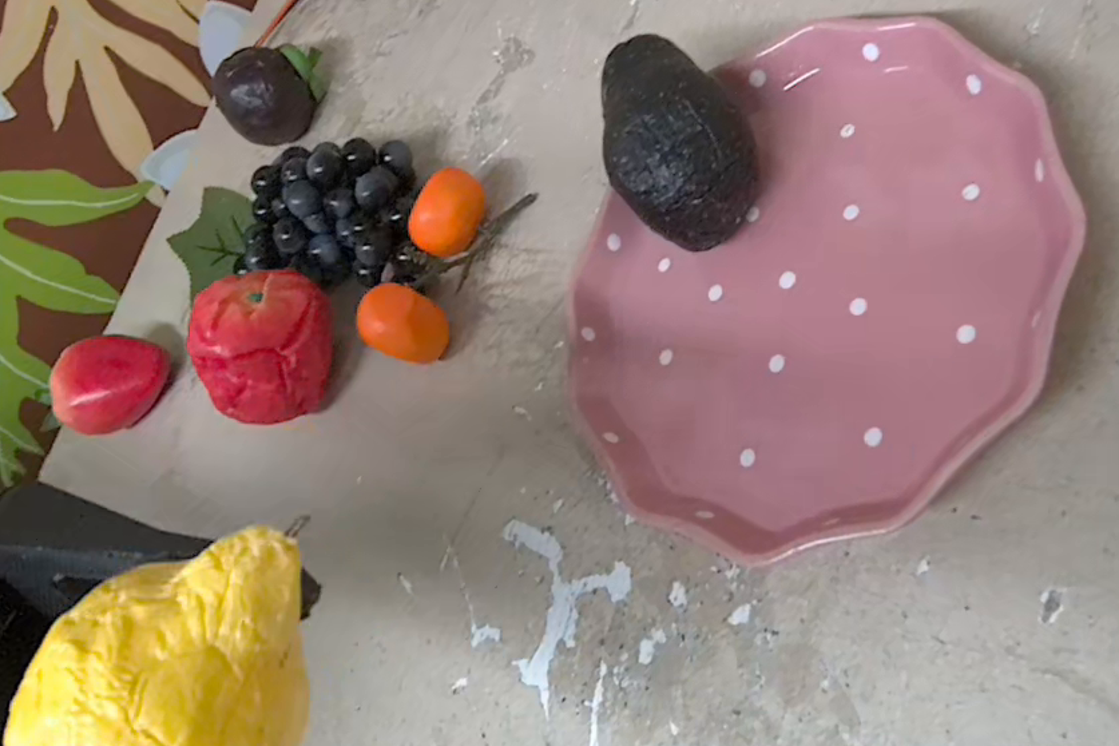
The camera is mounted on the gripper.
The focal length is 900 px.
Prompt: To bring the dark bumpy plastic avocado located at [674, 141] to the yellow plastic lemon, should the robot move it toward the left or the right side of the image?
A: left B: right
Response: A: left

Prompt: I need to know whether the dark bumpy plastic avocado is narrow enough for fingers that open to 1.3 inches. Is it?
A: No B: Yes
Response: A: No

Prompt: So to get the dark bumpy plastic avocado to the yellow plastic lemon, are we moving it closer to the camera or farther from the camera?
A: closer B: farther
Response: A: closer

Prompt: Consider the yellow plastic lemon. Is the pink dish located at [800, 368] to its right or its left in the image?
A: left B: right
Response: B: right

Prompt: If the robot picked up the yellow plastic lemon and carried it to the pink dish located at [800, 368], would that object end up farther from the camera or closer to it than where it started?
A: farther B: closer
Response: A: farther

